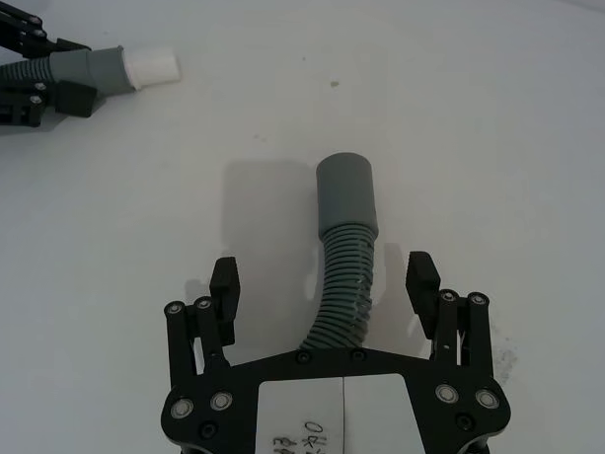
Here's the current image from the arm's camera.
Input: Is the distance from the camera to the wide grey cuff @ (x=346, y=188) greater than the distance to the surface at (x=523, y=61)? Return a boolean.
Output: False
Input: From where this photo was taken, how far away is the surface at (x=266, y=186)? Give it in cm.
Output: 18.4 cm
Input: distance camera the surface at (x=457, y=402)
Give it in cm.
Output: 10.2 cm
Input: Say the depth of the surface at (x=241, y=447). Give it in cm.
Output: 9.3 cm
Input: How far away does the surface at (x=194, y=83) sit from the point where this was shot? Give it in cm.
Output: 20.3 cm
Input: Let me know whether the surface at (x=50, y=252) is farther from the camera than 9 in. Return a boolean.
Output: False
